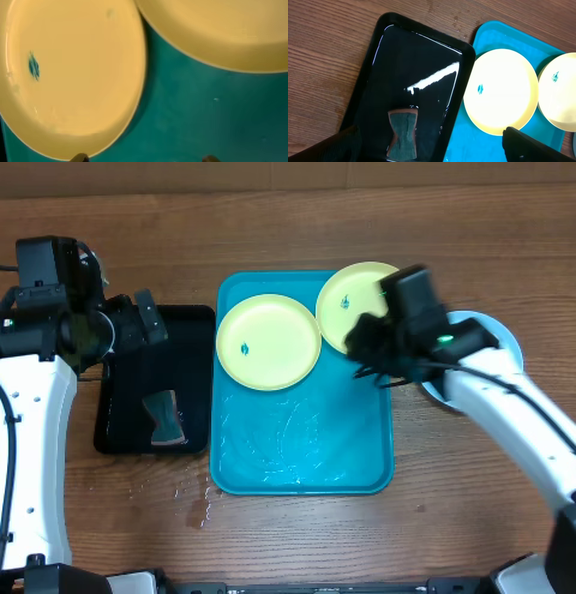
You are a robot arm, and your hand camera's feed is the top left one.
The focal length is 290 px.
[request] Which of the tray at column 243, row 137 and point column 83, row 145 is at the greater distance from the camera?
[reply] point column 83, row 145
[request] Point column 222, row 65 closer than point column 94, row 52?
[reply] yes
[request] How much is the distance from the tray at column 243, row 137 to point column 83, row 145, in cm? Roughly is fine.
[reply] 14 cm
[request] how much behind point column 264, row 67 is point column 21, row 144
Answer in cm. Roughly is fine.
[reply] 14 cm
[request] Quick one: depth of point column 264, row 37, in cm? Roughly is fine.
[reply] 18 cm
